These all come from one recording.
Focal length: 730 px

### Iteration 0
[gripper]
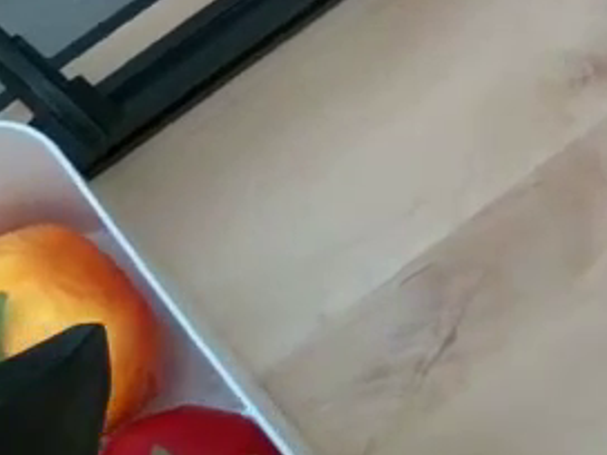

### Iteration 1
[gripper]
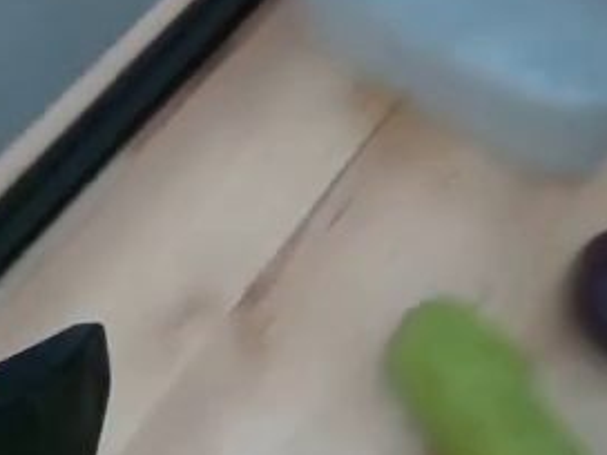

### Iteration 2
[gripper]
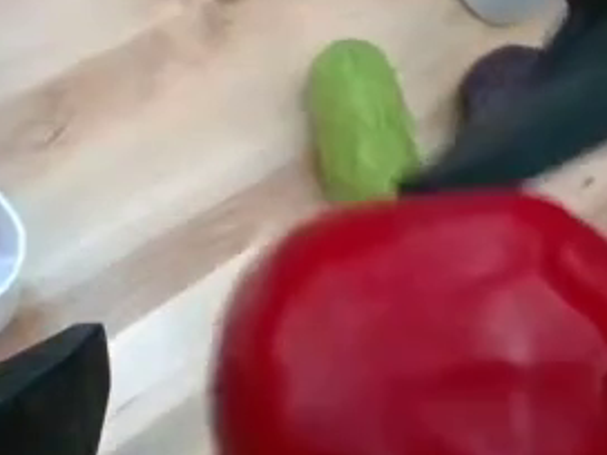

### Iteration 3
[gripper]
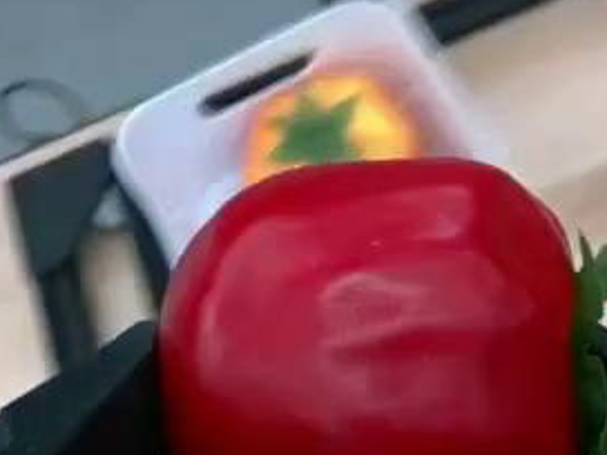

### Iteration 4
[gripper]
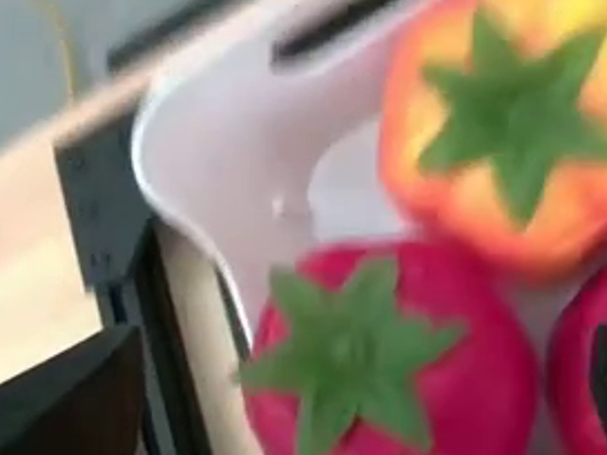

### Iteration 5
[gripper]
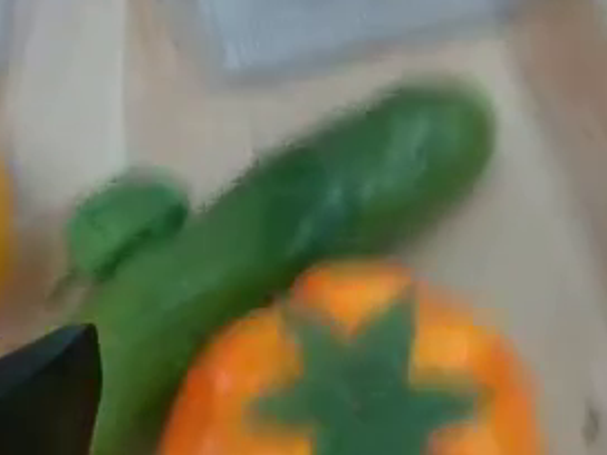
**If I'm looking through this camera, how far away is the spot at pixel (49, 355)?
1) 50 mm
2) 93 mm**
2)

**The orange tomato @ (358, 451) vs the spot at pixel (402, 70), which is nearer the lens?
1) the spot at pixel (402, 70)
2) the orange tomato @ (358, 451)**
2)

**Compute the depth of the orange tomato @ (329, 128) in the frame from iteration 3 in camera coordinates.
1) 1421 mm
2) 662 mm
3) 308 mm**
3)

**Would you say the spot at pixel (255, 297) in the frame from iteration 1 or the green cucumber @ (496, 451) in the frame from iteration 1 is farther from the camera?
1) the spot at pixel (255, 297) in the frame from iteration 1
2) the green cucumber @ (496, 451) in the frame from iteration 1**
1)

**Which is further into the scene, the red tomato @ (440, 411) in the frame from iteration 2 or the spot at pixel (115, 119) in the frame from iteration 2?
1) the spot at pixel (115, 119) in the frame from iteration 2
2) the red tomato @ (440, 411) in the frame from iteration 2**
1)

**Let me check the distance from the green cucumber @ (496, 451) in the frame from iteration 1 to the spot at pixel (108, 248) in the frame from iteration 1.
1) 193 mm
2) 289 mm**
1)

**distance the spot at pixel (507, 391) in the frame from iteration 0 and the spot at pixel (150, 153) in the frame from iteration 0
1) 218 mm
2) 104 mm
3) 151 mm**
3)

